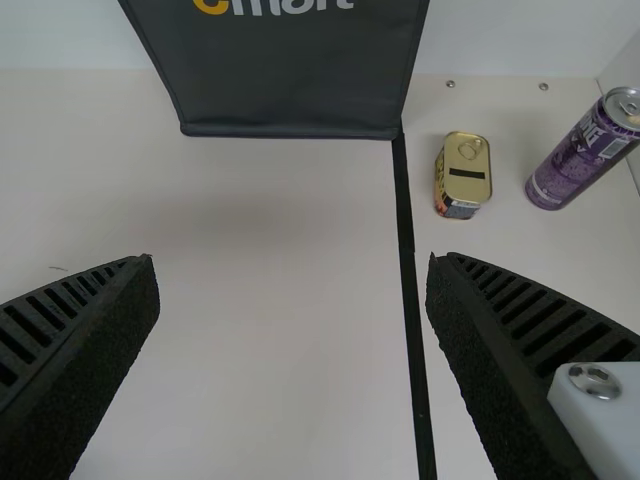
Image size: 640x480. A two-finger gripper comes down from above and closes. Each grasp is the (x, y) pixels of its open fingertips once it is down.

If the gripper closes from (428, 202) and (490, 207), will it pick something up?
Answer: Yes

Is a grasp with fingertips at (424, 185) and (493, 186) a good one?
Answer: Yes

